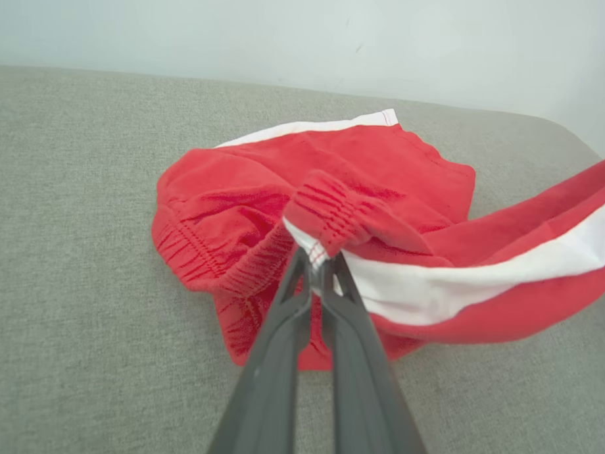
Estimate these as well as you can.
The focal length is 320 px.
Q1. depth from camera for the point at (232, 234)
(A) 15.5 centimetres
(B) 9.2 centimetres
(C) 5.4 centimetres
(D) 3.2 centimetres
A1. A

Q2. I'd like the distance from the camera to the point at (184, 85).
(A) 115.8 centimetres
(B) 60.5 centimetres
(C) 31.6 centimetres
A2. C

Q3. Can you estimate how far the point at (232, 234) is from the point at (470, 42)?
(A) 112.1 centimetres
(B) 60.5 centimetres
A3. B

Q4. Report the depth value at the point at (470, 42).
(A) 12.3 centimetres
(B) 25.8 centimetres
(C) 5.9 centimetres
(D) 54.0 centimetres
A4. D

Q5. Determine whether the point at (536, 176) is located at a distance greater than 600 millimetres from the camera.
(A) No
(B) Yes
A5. A

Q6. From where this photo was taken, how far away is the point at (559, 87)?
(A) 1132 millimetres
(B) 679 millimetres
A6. B

